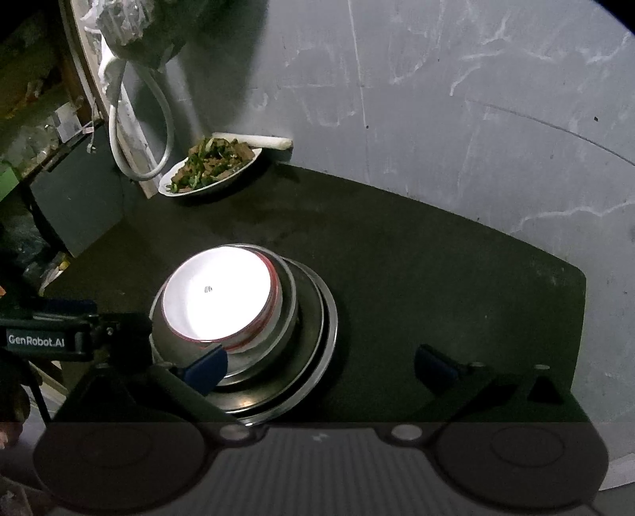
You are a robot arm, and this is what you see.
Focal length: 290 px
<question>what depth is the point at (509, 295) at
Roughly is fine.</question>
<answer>~24 centimeters</answer>
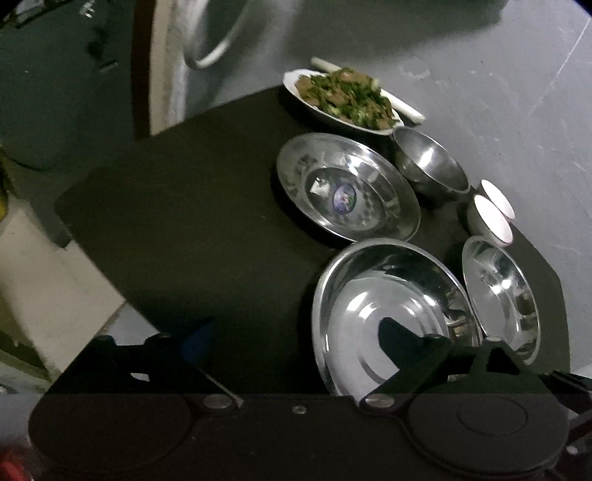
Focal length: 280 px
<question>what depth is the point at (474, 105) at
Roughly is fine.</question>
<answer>~35 centimeters</answer>
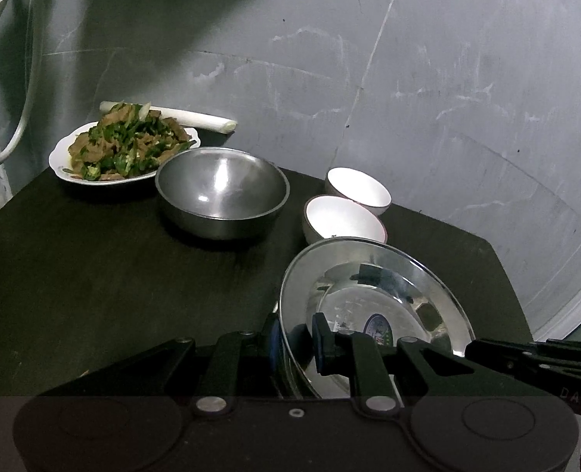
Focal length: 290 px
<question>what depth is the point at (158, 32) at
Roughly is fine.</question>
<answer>~30 centimeters</answer>
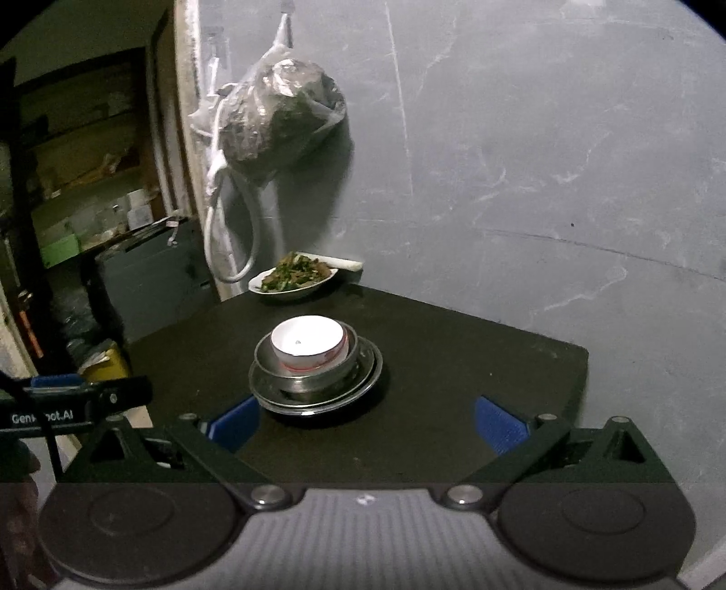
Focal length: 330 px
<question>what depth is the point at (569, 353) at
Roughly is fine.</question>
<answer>~40 centimeters</answer>
